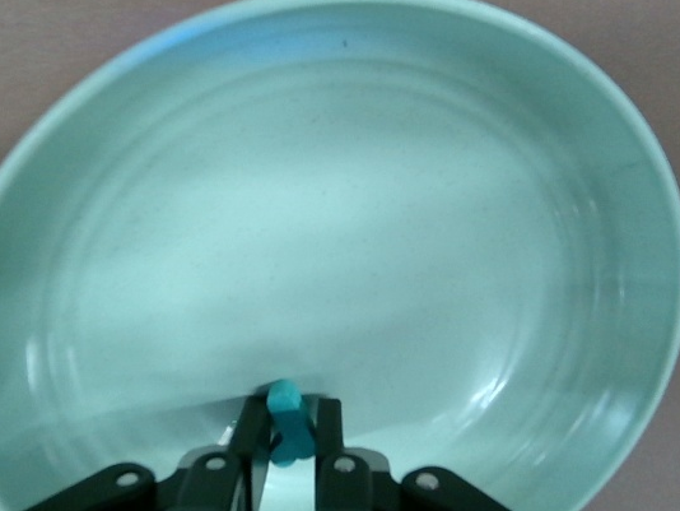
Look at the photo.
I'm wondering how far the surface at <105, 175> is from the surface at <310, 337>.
~74 mm

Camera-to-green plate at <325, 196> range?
~135 mm

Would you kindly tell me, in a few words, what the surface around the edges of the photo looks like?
A plain, pinkish-brown surface.

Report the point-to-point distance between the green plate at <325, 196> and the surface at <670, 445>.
~185 mm

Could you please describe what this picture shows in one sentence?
A black two-fingered gripper holds a small teal object over a large, shiny, pale green round dish that fills most of the view.

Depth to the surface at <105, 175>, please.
~116 mm

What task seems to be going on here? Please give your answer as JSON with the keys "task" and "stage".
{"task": "seems to be placing a small object in a dish or picking it up from there", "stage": "object held between the gripper fingers"}

